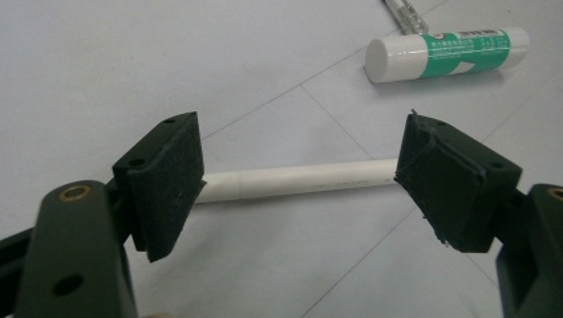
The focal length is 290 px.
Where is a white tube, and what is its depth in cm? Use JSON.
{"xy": [280, 182], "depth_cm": 13.5}
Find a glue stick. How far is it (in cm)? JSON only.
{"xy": [413, 56], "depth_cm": 16.1}
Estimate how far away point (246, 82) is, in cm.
16.8
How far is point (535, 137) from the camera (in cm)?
17.2
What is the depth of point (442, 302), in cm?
12.5
